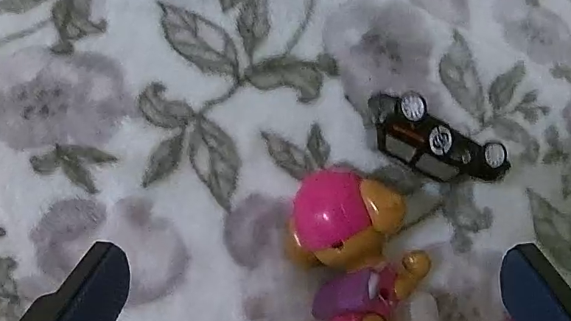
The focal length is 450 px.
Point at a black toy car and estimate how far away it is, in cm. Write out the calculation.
Pixel: (414, 136)
Endpoints: (417, 170), (445, 122)
Span in the image = sqrt((445 - 417)**2 + (170 - 122)**2) = 56 px
Real span ~ 2.4 cm
Depth = focal length * real span / span in the image = 450 * 2.4 / 56 = 19.3 cm
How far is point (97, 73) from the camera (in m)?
0.193
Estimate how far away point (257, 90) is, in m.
0.210
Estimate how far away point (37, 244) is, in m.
0.155
